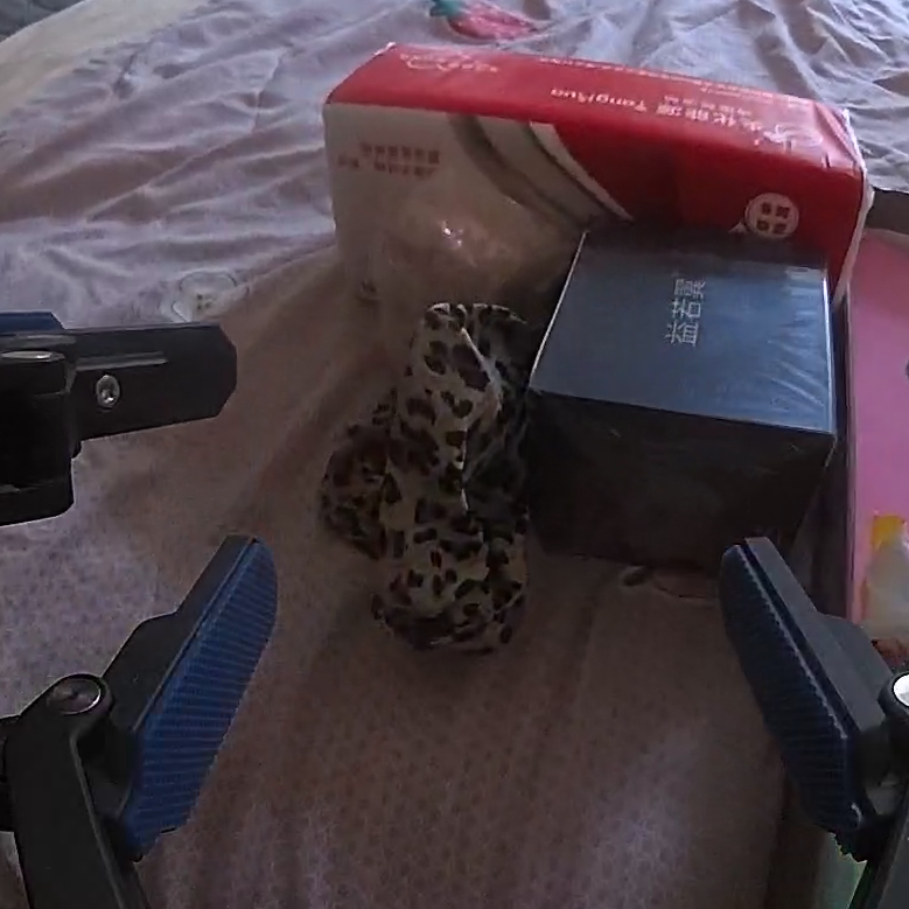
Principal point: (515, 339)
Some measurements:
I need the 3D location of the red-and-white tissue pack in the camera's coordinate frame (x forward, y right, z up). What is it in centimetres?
(20.8, 2.5, 6.0)
